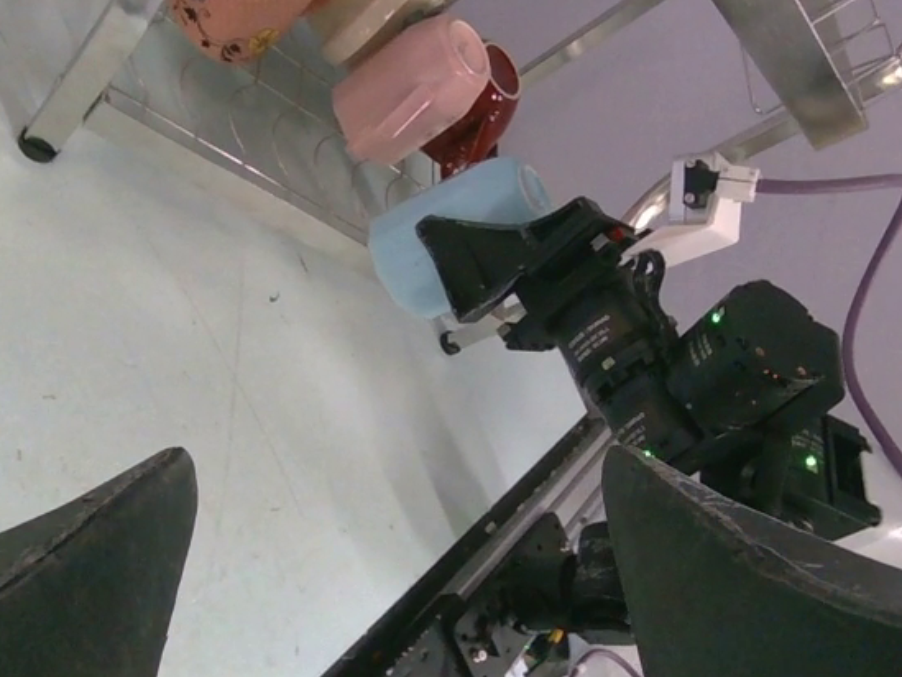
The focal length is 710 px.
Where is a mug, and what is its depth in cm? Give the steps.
Pixel: (411, 91)
Endpoints: (346, 140), (479, 39)
Size in pixels = sqrt((479 - 346)**2 + (140 - 39)**2) = 167 px
Actual size ~ 12.7 cm
Distance = focal length * actual size / size in pixels = 710 * 12.7 / 167 = 54.0 cm
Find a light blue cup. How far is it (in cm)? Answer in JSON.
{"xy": [493, 194], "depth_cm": 44.0}
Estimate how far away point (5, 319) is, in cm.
39.7
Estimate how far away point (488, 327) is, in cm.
65.4
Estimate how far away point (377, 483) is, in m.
0.57
